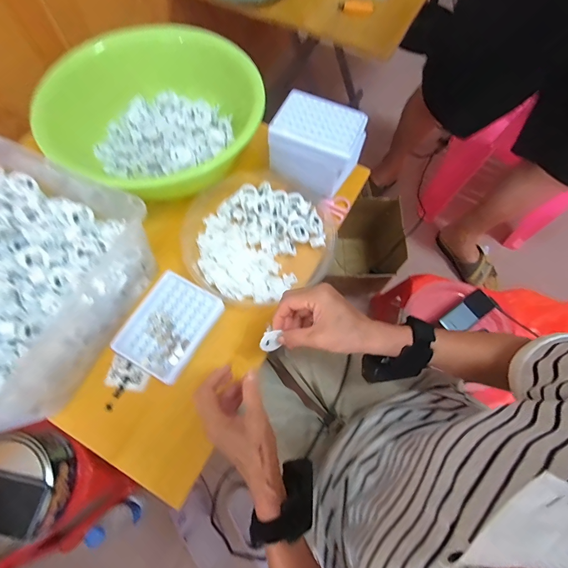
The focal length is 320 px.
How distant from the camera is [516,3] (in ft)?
1.65

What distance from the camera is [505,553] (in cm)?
16.5

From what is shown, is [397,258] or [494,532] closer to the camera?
[494,532]

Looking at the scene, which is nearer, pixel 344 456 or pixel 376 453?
pixel 376 453

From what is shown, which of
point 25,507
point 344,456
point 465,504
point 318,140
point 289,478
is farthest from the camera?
point 25,507

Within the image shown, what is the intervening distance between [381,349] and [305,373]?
7.83 inches

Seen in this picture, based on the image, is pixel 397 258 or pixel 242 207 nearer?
pixel 242 207

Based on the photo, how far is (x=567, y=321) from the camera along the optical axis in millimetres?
816

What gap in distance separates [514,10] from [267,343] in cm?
66.6

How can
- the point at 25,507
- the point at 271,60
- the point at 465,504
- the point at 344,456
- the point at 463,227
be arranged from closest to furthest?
the point at 465,504, the point at 344,456, the point at 25,507, the point at 463,227, the point at 271,60

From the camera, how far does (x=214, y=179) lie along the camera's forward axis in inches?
21.27

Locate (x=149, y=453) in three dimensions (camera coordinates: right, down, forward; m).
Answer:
(-0.178, 0.224, 0.419)

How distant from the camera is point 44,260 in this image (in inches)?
16.63

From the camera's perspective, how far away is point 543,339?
0.31m

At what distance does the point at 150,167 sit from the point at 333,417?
0.53 meters

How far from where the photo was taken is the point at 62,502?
0.55 metres

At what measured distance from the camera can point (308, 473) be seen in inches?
15.02

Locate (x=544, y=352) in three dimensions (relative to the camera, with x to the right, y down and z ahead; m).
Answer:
(0.250, 0.066, 0.303)

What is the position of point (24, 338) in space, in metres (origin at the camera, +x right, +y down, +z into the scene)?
(-0.323, 0.067, 0.393)

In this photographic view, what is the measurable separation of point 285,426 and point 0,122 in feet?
2.57

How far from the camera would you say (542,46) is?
54.1cm

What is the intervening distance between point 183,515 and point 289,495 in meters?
0.57

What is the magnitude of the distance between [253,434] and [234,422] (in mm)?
25
